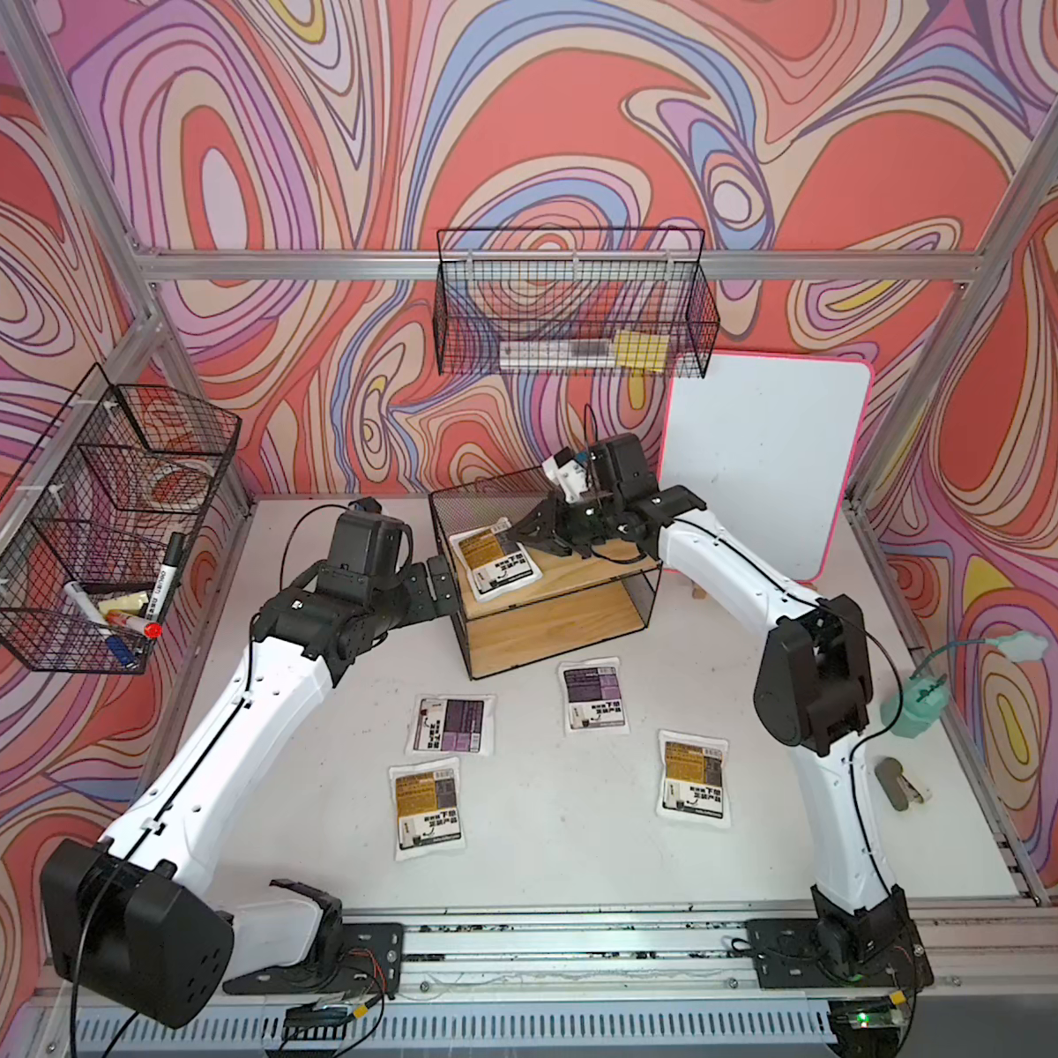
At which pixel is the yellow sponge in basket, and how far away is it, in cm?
(655, 349), 92.6 cm
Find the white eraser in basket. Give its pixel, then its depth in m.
(563, 352), 0.829 m
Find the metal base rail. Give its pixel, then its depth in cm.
(479, 980), 74.0 cm
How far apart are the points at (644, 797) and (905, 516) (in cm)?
70.0
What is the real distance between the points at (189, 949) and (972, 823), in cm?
92.6
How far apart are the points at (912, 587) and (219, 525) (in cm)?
124.4
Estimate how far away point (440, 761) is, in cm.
89.8
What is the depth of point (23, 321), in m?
0.726
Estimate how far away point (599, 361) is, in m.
0.842
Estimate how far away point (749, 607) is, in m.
0.617
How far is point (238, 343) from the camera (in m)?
1.023
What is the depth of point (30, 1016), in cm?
72.1
